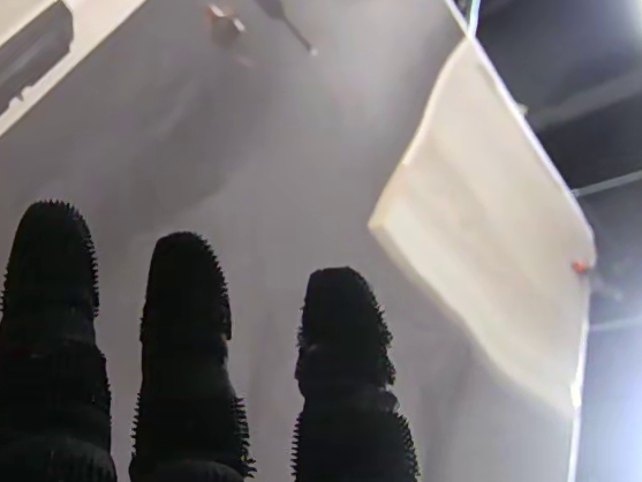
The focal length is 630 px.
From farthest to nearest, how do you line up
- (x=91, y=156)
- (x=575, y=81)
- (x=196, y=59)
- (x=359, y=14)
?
(x=575, y=81) > (x=359, y=14) > (x=196, y=59) > (x=91, y=156)

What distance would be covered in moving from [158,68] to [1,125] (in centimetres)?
20.7

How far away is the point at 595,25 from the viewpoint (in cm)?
347.2

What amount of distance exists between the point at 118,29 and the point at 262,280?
0.329 metres

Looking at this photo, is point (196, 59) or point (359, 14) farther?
point (359, 14)

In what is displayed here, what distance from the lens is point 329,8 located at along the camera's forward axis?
0.926m

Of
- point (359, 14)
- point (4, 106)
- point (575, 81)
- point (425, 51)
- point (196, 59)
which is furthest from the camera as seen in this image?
point (575, 81)

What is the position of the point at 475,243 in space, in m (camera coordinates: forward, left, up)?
(1.091, -0.237, -0.002)

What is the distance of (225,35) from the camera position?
76.5 cm

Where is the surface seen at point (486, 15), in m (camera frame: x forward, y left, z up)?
(3.707, -0.898, 1.263)

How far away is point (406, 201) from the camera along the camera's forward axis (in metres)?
0.976

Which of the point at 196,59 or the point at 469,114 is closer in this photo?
the point at 196,59

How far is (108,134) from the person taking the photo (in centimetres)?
62.0

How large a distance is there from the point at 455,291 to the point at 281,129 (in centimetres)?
39.0

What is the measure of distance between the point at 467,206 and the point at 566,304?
1.043 feet

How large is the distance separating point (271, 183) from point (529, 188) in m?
0.652

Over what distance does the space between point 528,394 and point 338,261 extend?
0.462m

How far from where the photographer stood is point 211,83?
736 millimetres

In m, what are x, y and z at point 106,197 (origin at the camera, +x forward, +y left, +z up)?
(0.606, 0.215, 0.043)

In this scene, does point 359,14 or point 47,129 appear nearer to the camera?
point 47,129

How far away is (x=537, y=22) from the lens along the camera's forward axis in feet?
11.784

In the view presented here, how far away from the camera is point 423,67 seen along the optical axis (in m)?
1.078

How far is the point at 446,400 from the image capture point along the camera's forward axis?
0.955m
